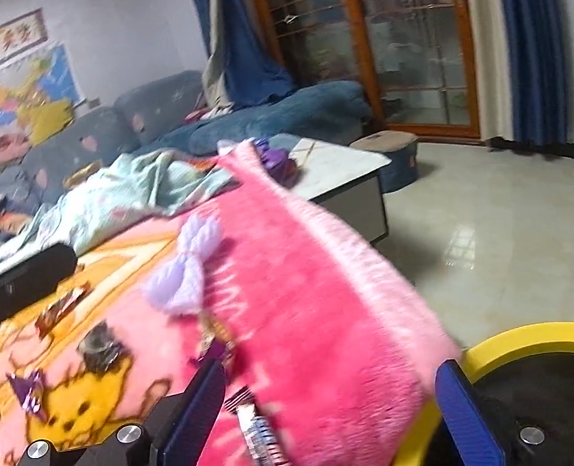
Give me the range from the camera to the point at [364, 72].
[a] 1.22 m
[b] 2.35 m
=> [b] 2.35 m
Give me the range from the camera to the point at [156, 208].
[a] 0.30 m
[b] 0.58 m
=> [b] 0.58 m
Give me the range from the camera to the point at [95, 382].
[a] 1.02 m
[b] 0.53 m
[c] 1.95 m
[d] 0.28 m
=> [d] 0.28 m
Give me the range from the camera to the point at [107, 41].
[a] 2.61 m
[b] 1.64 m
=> [a] 2.61 m
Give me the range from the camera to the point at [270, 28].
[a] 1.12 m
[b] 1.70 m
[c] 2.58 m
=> [c] 2.58 m
